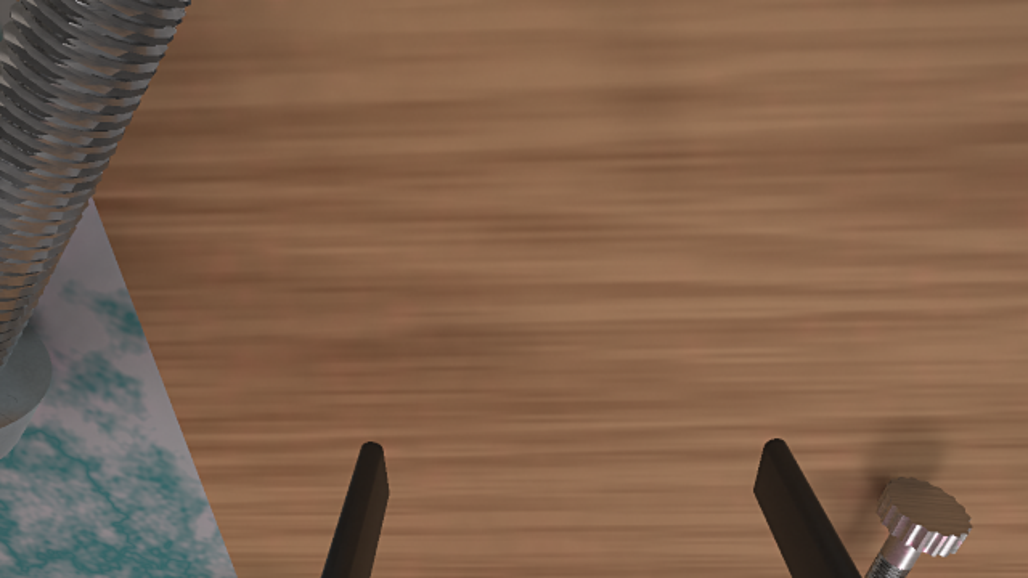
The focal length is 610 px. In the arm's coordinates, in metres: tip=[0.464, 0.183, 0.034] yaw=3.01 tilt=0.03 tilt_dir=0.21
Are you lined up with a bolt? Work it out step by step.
Bolt: at (916, 525)
Spot straight below the gripper: (561, 344)
Gap right in the picture ≈ 0.086 m
Gap up in the picture ≈ -0.041 m
Picture right, in the arm's axes = (cos(yaw), sin(yaw)) = (cos(3.01), sin(3.01)) = (-0.991, 0.131)
Picture up, in the arm's axes = (-sin(yaw), cos(yaw)) = (-0.131, -0.991)
Move = gap right * picture right + gap up * picture up = 0.086 * (-0.991, 0.131) + (-0.041) * (-0.131, -0.991) = (-0.080, 0.052) m
New position = tip + move = (0.464, 0.183) + (-0.080, 0.052) = (0.384, 0.235) m
Distance to move = sqrt((-0.080)^2 + 0.052^2) = 0.095 m
Lined up (within 0.02 m)? 0.095 >= 0.02, so no
